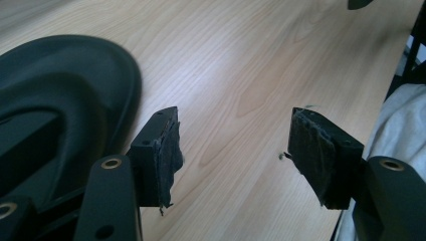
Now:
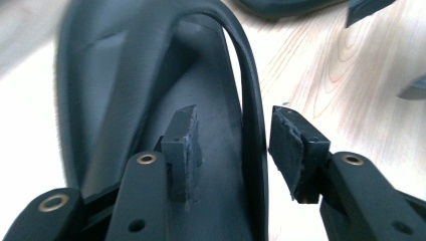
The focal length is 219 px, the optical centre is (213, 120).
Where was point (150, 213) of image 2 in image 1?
on the gripper
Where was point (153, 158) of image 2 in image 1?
on the gripper
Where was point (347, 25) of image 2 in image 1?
out of view
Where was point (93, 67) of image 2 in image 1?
out of view
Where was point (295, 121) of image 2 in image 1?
on the gripper
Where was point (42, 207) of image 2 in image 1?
on the gripper
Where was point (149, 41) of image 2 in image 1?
out of view
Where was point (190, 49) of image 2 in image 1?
out of view
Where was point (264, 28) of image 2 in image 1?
out of view
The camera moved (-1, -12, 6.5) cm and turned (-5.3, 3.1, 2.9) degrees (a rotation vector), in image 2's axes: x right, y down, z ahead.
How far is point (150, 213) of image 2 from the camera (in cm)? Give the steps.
Match in image 1: it moves with the camera, so can't triangulate
Estimated depth ≈ 5.1 cm
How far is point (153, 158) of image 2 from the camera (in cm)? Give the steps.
Match in image 1: it moves with the camera, so can't triangulate
Estimated depth ≈ 7.3 cm
